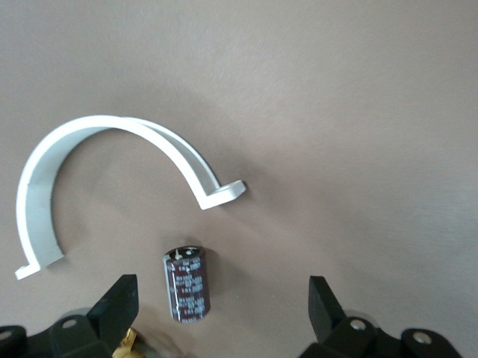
Query: The dark brown cylindrical capacitor @ (184, 262) sideways from the fingers: how far, in millimeters? Roughly is fine. Number only. Use signs: + is right.
Result: -28
Query: The white curved strip @ (42, 250) sideways from the fingers: how far, in millimeters? Roughly is fine. Number only. Count right as positive.
Result: -151
Query: If the hand keeps moving straight where it points, how far until the fingertips are level with the dark brown cylindrical capacitor @ (184, 262), in millimeters? Roughly is fine. Number only.
Result: 34
